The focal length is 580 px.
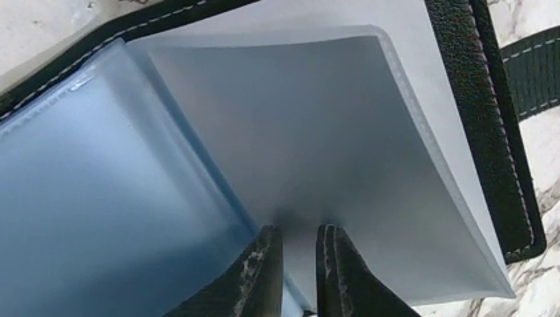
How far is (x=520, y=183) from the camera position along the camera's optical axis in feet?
0.443

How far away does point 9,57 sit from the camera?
121mm

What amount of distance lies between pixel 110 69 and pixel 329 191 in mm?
55

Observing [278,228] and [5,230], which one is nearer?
[5,230]

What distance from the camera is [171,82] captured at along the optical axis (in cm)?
12.7

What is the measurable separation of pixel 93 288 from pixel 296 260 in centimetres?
5.1

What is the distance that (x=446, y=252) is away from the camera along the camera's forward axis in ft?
0.454

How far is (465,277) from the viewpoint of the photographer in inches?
5.63

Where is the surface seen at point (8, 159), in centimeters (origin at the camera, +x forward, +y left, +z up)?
(12.0, 5.4, 0.0)

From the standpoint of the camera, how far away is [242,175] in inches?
5.50

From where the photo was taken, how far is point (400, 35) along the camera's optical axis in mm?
113

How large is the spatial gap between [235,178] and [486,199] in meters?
0.061

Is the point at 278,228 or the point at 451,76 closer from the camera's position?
the point at 451,76

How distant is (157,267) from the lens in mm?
143

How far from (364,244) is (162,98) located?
60 mm

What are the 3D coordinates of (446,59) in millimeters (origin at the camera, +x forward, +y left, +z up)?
(116, -34, 20)

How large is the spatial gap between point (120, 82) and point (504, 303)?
0.659ft

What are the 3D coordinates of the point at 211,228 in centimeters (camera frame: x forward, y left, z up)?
(14.8, 1.7, -1.8)

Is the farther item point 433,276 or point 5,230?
point 433,276

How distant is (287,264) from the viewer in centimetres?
15.6
